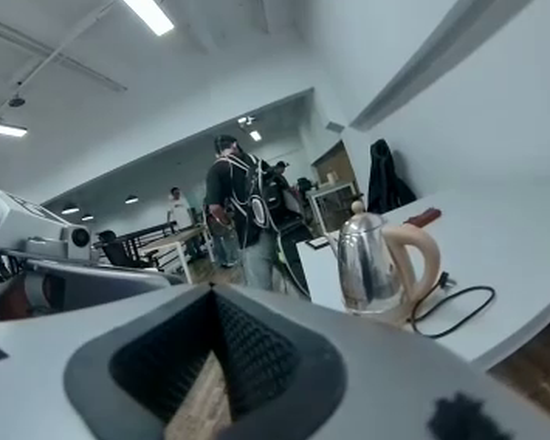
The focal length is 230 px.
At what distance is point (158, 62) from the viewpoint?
8.910 feet

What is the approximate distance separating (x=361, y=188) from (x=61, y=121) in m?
5.451

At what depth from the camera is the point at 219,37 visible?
8.565ft

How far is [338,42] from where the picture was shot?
1821 millimetres

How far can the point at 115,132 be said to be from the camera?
3.014 metres

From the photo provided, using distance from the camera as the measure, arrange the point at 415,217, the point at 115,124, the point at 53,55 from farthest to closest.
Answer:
the point at 115,124
the point at 53,55
the point at 415,217

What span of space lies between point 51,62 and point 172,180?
3131mm

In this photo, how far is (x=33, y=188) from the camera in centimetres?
327.1

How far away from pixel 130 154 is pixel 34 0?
249.2 cm

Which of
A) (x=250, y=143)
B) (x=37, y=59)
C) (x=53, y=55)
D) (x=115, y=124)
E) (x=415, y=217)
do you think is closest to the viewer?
(x=415, y=217)

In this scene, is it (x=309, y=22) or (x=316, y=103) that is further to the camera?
(x=316, y=103)

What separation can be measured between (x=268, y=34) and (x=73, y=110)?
12.448 feet

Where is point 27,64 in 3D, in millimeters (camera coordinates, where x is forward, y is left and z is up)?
(1438, 3094, 1862)

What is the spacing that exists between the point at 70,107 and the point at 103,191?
2275 millimetres

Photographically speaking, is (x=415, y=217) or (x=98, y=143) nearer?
(x=415, y=217)

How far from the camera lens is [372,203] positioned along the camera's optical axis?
2188 millimetres

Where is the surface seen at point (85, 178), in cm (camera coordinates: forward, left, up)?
(317.6, 327.0, 58.7)

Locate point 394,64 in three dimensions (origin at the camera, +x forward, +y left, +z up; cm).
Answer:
(126.4, -82.0, 93.0)

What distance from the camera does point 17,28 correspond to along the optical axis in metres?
0.908

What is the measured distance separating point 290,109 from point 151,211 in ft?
12.956

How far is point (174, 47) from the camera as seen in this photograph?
2.500m

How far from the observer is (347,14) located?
1.390 meters

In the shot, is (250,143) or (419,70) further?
(250,143)
